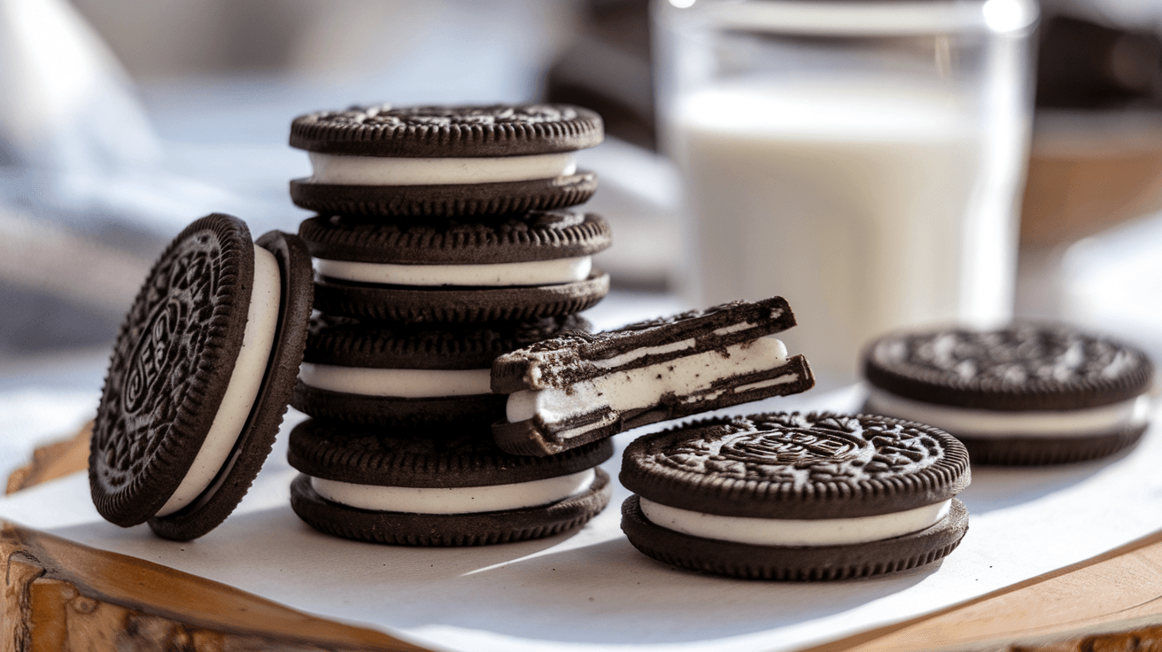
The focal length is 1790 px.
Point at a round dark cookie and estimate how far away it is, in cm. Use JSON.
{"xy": [794, 554], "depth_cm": 22.7}
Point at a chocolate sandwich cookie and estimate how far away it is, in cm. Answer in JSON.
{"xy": [795, 496], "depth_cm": 22.3}
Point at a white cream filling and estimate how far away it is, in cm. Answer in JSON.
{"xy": [794, 526], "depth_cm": 22.6}
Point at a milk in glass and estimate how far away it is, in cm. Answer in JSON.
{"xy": [842, 207], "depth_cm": 35.8}
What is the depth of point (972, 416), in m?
0.290
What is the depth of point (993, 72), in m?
0.370
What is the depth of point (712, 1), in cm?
38.1
